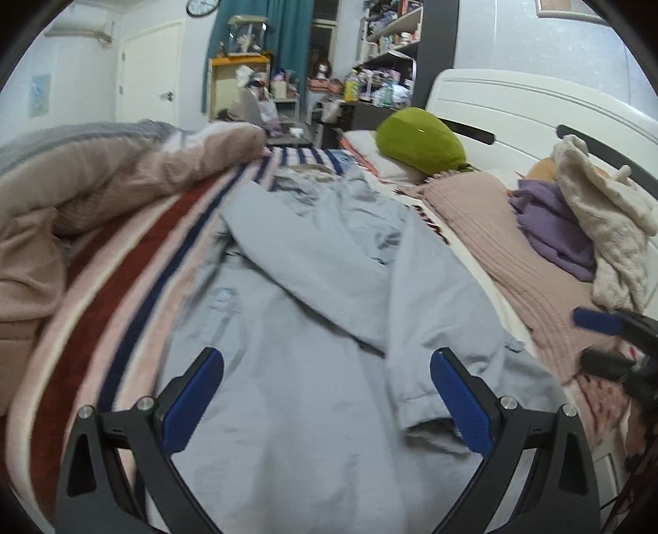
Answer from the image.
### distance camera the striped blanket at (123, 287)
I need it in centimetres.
It's 29.2 centimetres away.

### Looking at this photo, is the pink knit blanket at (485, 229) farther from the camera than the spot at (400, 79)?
no

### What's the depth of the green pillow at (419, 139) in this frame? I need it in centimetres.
Roughly 71.6 centimetres.

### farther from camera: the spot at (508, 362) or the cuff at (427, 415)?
That would be the spot at (508, 362).

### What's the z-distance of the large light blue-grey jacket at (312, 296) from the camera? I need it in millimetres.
279 millimetres.

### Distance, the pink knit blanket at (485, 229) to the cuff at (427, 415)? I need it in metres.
Looks like 0.474 metres.

